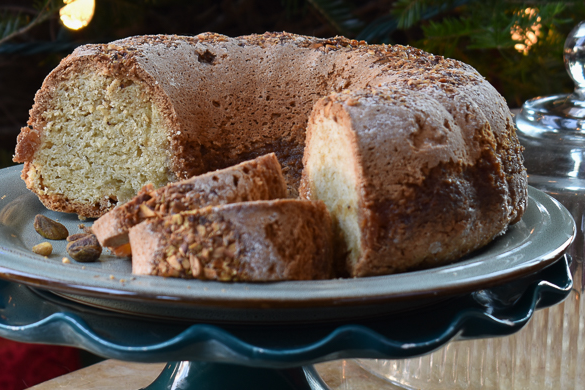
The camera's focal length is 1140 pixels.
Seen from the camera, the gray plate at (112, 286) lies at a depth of 42.1 centimeters.
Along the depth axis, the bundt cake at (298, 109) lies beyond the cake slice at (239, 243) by 15.1 centimeters.
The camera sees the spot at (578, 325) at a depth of 59.6 centimeters.
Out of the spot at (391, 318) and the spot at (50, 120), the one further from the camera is the spot at (50, 120).
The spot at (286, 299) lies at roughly 41.3 centimeters from the camera.
